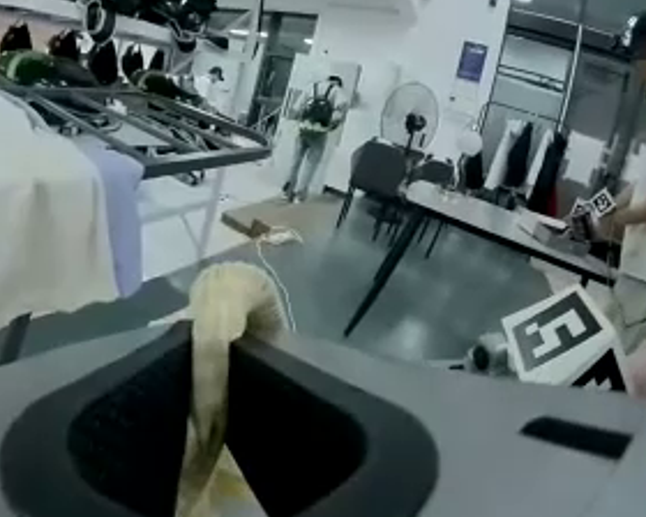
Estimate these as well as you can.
How far would I have to move to get from point (384, 340) to point (490, 261) in a straight line in meters?
=> about 2.15 meters
Out of point (384, 340) and point (243, 155), which one is the farther away?
=> point (384, 340)
what's the gap in depth from point (160, 81) to point (358, 77)
Answer in meters.
=> about 2.70 meters
Tell me how far into the scene point (296, 312) sits, measured from the camera. Answer in meters.
=> about 1.85 meters
Estimate, in the real 3D scene, the distance from point (296, 312) to point (430, 51). Answer in meters.
=> about 3.77 meters
